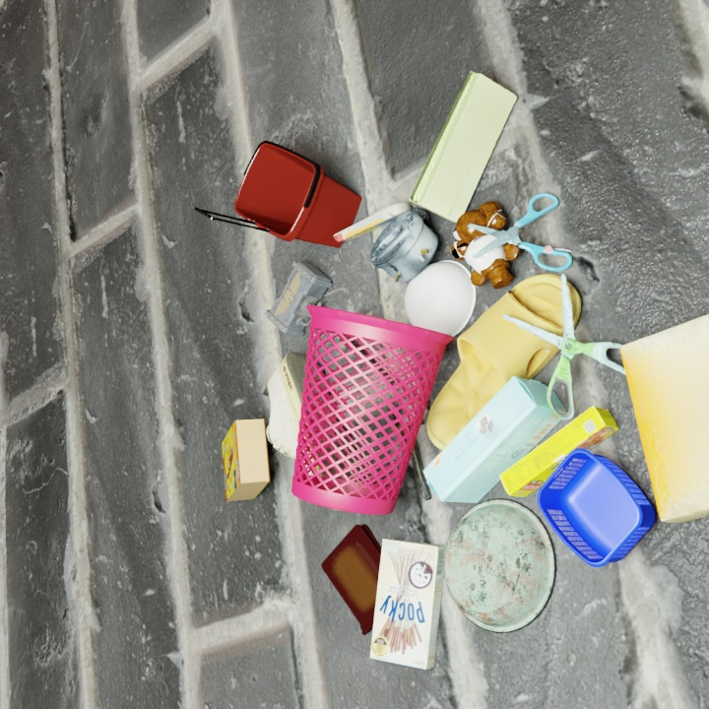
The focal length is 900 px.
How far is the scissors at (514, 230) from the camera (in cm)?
110.9
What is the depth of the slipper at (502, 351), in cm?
109.7
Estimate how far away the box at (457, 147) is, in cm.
118.4
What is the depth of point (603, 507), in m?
0.966
